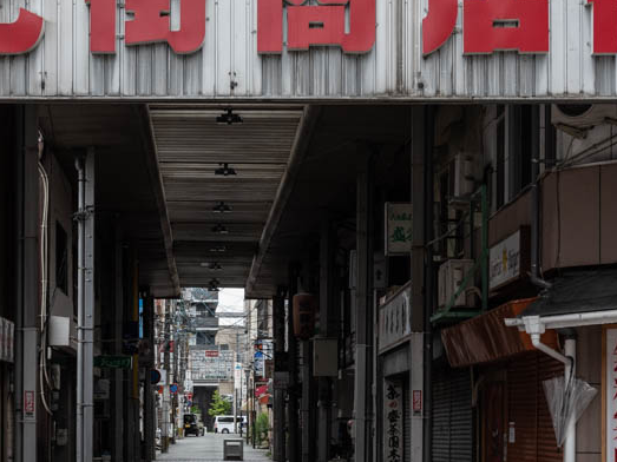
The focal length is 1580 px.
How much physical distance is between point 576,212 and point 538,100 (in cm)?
365

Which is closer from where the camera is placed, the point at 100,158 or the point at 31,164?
the point at 31,164

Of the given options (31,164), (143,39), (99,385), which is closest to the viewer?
(143,39)

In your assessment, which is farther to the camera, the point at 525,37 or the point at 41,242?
the point at 41,242

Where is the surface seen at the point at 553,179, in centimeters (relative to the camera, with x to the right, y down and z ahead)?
(274, -58, 1789)

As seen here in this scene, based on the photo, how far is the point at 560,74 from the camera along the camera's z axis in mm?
14050

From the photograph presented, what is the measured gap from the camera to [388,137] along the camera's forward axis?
31919mm

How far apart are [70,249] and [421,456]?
57.5 ft

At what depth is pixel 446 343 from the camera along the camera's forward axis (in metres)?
23.9

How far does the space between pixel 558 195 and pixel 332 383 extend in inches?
1190

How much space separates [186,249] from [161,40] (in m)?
45.8

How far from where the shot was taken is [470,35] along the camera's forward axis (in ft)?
45.9

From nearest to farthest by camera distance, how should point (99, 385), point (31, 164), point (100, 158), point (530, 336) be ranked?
point (530, 336), point (31, 164), point (100, 158), point (99, 385)

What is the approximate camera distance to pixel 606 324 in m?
16.9

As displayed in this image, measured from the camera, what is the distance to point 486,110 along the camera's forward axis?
2311 centimetres

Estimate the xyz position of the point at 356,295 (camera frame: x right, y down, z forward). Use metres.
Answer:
(1.08, 1.45, 35.80)

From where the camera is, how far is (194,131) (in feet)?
109

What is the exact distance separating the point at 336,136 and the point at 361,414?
6.02 meters

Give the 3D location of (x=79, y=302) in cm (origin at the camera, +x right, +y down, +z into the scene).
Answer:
(-449, 140, 3090)

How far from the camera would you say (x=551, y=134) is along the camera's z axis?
18454mm

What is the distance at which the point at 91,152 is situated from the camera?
1294 inches

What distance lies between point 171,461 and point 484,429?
144 feet

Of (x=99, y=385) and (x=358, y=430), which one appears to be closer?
(x=358, y=430)
